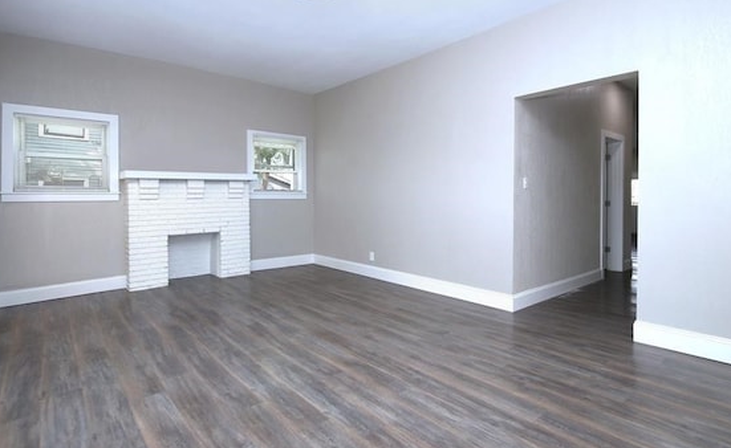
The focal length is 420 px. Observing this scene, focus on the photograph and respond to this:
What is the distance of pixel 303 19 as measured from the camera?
4.03 meters

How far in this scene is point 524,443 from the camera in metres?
1.89

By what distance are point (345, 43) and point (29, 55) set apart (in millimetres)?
3367

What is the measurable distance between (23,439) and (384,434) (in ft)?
5.51

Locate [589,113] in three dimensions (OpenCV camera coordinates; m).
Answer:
(2.82, -1.39, 5.34)

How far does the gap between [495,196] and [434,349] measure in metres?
1.84

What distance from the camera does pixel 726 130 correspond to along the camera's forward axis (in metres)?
2.84

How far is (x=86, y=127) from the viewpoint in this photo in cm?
484

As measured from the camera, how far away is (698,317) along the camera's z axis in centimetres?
298

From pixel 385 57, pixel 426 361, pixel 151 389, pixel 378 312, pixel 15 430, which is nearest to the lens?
pixel 15 430

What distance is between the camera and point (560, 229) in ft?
15.9

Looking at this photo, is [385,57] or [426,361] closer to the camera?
[426,361]

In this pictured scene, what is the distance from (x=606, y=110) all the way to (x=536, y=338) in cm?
394

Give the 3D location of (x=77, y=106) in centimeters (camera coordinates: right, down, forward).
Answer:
(-327, -133, 468)

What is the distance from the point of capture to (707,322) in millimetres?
2943

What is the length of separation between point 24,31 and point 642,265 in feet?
20.3

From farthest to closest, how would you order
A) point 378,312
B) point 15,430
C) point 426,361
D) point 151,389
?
point 378,312 > point 426,361 > point 151,389 > point 15,430

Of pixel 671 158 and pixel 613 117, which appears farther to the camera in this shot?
pixel 613 117

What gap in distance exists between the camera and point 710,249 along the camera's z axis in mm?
2921

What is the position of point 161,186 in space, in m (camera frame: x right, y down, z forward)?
(-2.51, -0.46, 5.08)

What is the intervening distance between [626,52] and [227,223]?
15.6 ft

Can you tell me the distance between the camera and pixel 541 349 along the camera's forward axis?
10.2 feet

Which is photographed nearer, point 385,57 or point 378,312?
point 378,312
